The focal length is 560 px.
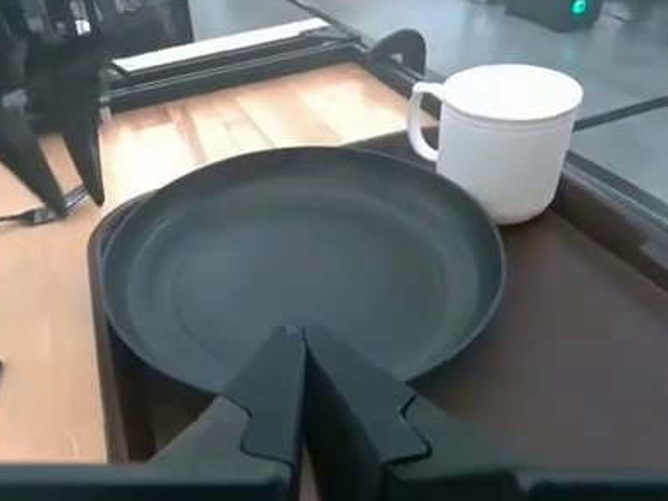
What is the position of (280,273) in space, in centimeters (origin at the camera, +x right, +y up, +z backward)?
(-3.8, -1.6, -38.8)

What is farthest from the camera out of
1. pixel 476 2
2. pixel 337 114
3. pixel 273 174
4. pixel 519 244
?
pixel 476 2

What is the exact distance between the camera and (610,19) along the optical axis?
3.349 meters

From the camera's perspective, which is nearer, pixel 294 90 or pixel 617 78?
pixel 294 90

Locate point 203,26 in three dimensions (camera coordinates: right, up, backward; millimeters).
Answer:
(-843, 1440, -3499)

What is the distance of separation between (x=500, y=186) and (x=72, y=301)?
305 mm

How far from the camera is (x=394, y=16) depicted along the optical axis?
3.589 meters

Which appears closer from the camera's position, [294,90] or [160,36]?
[160,36]

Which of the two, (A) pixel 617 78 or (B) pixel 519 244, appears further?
(A) pixel 617 78

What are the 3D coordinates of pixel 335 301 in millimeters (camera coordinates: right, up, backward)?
(0, -33, -367)

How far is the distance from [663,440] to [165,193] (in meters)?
0.336

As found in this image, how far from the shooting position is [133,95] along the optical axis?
61.6 centimetres

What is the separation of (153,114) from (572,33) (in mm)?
3163

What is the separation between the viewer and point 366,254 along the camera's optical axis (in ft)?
1.322

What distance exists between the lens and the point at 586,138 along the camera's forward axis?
7.478 feet

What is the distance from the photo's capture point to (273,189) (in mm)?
450

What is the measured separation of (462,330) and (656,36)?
11.090ft

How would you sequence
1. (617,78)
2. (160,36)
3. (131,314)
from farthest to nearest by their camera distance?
(617,78) → (131,314) → (160,36)

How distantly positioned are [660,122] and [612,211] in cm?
227.9

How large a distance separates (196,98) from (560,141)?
41.3 centimetres

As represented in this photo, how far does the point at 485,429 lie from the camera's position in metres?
0.291

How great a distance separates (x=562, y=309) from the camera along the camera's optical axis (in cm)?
35.8

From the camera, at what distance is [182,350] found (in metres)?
0.327
